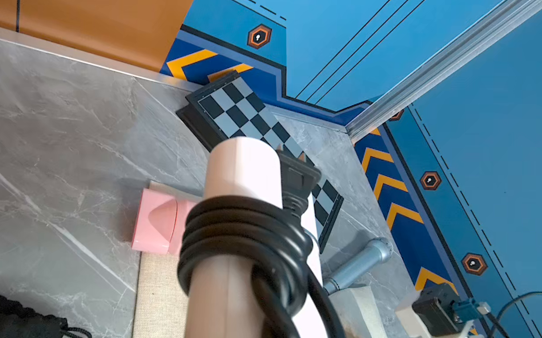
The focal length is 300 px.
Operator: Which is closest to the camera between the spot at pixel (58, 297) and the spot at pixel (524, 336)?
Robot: The spot at pixel (58, 297)
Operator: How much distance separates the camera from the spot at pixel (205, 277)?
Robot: 8.5 cm
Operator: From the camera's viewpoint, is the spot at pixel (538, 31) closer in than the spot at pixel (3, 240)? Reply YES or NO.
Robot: NO
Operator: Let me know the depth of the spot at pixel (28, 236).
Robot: 26.9 cm
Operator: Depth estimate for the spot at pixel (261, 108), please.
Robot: 57.7 cm
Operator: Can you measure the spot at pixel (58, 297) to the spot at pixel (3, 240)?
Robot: 7.2 cm
